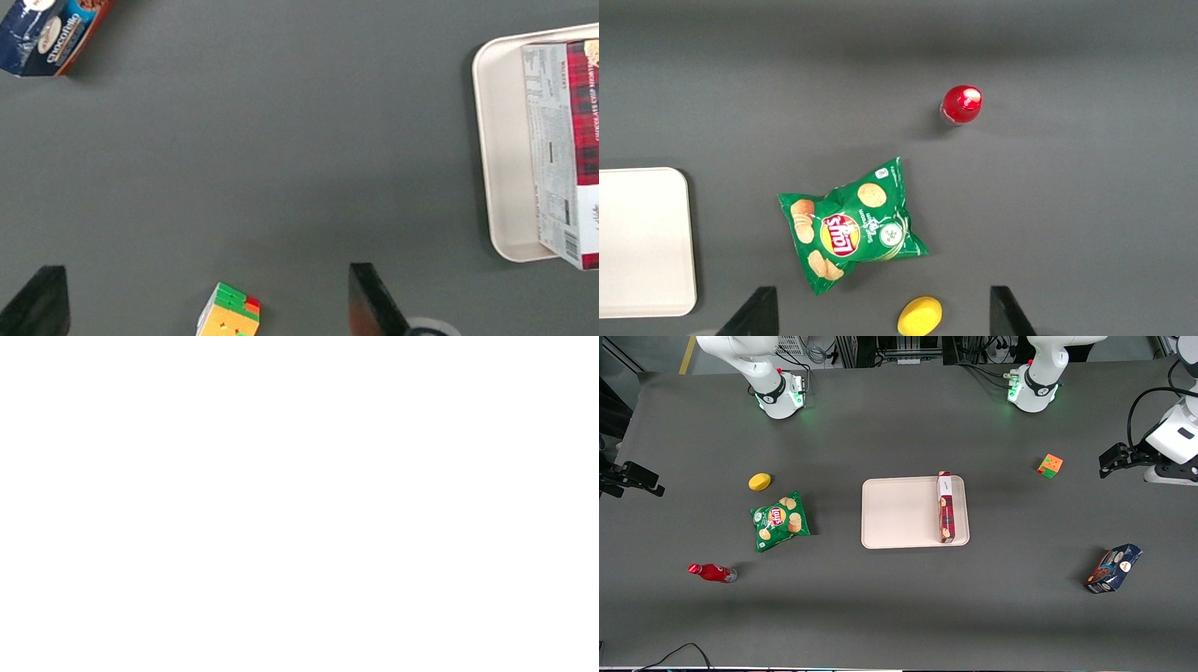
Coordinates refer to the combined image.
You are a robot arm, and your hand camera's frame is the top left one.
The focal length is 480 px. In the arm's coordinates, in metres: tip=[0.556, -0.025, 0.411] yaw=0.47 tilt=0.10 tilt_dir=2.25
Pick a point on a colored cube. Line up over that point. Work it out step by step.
Colored cube: at (228, 325)
Spot straight below the gripper: (235, 132)
Offset right in the picture ≈ -0.009 m
Offset up in the picture ≈ -0.205 m
Picture right, in the arm's axes = (cos(yaw), sin(yaw)) = (cos(0.47), sin(0.47)) = (0.892, 0.453)
Picture up, in the arm's axes = (-sin(yaw), cos(yaw)) = (-0.453, 0.892)
Move = offset right × picture right + offset up × picture up = -0.009 × (0.892, 0.453) + (-0.205) × (-0.453, 0.892) = (0.085, -0.187) m
Goal = tip + move = (0.556, -0.025) + (0.085, -0.187) = (0.641, -0.212) m
Distance to move = √(0.085² + (-0.187)²) = 0.205 m
Lined up already (within 0.02 m)? 0.205 ≥ 0.02, so no
